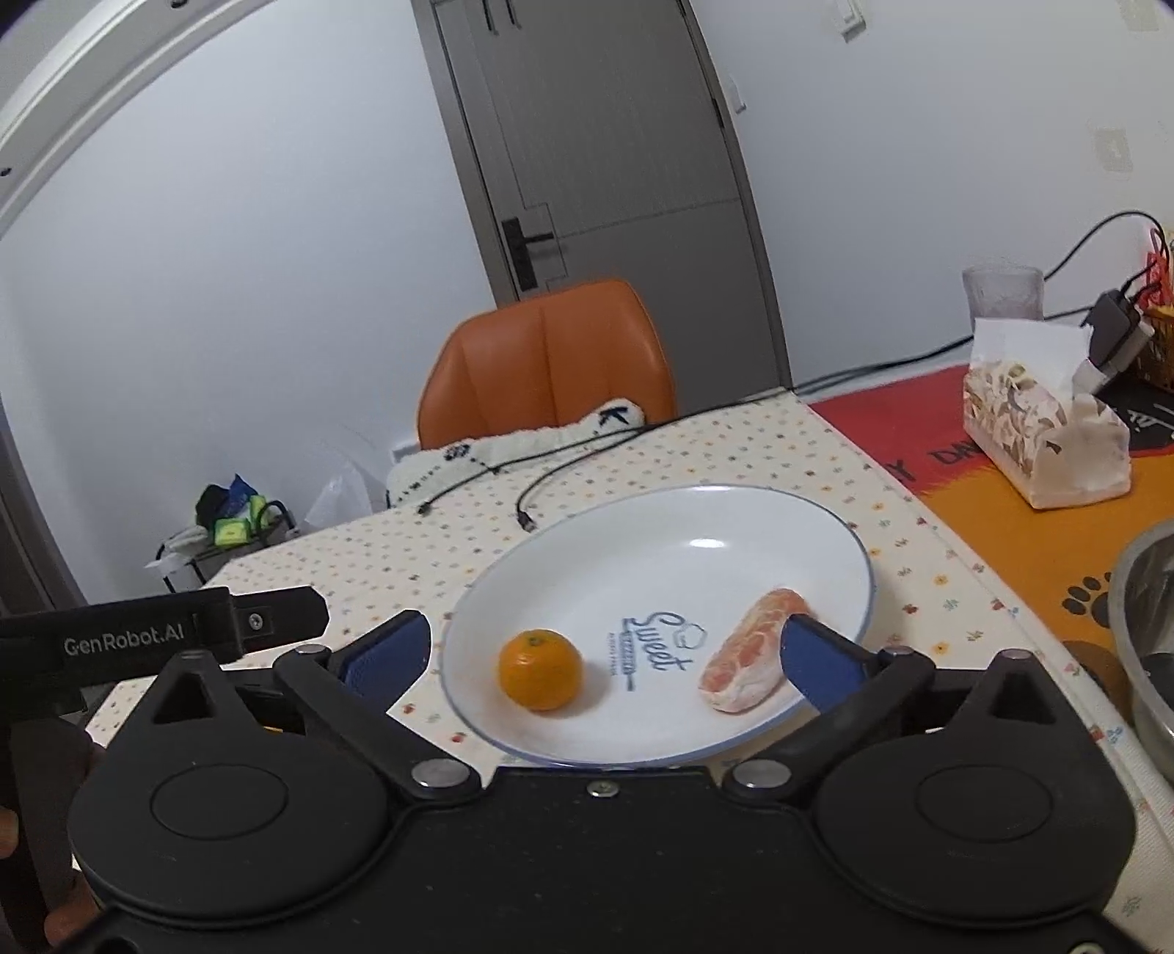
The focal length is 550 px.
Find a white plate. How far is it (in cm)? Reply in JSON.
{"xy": [658, 574], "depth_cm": 31.3}
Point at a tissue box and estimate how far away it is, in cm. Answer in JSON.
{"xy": [1062, 459], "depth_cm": 24.1}
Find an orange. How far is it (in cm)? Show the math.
Pixel: (540, 664)
Edges: (497, 670), (582, 670)
Span in the image = 582 - 497 = 85 px
Physical span ≈ 3.8 cm
Distance from the camera = focal length * physical span / span in the image = 550 * 3.8 / 85 = 24.6 cm
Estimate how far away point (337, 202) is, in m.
1.450
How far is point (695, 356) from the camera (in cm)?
174.4
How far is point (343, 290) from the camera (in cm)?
156.2
